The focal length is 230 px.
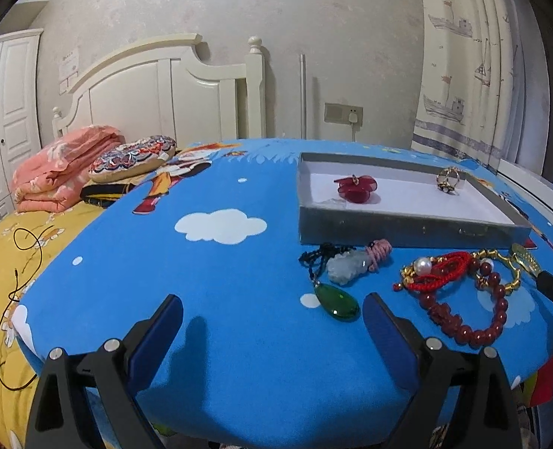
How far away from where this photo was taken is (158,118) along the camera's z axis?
961 mm

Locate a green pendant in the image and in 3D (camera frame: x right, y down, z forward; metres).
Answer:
(341, 304), at (0.037, 0.045, 0.122)

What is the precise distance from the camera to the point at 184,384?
8.5 centimetres

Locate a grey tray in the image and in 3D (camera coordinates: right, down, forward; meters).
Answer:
(405,233), at (0.104, 0.006, 0.166)

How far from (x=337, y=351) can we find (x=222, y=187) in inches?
9.62

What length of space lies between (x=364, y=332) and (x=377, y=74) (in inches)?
42.61

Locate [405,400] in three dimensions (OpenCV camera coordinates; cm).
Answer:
(6.1, 8.2, 7.2)

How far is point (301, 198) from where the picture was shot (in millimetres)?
175

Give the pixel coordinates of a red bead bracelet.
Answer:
[472, 317]

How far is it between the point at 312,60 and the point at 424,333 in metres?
1.054

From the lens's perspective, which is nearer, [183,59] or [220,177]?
[220,177]

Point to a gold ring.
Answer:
(448, 179)

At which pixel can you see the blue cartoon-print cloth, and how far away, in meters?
(199,287), 0.142 meters

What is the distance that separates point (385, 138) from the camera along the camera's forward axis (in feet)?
3.107

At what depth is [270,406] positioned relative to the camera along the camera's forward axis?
0.078 metres

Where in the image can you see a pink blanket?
[61, 163]

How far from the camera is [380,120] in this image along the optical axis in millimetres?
909

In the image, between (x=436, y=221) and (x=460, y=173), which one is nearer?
(x=436, y=221)

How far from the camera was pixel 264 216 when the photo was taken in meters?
0.222

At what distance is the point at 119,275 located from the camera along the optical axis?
0.148 m

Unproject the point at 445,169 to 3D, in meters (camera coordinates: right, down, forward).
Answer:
(0.257, -0.087, 0.276)

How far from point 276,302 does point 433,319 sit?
3.92 inches

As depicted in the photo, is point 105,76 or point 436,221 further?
point 105,76
